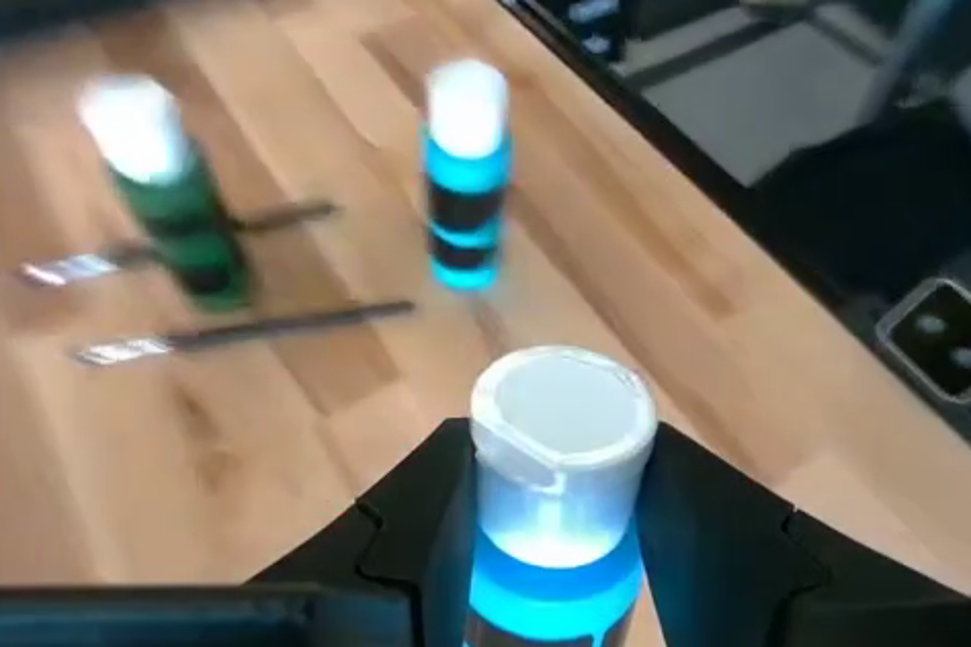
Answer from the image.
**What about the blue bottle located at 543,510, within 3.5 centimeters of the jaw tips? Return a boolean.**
True

